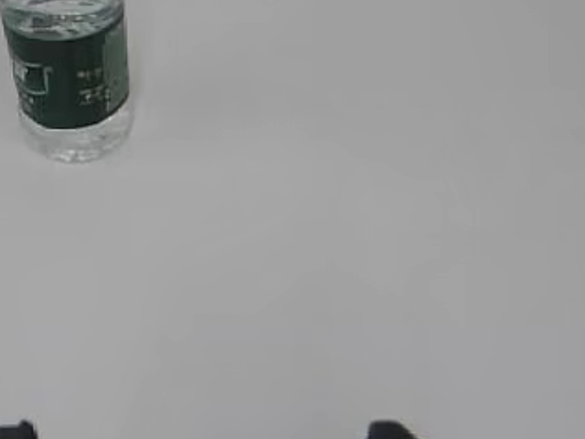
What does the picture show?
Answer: A clear plastic bottle with a dark green label stands at the top left of a plain light grey surface, with two dark gripper tips showing at the bottom edge.
is the spot at <288, 91> further away than 69 centimeters from cam
Reply YES or NO.
Answer: NO
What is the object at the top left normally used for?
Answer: It is normally used for holding water or another drink.
Of the bottle at <61, 30> and the spot at <165, 122>, which has the smaller depth?
Answer: bottle at <61, 30>
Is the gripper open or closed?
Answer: The gripper appears to be open, with its two dark fingertips apart at the bottom edge.
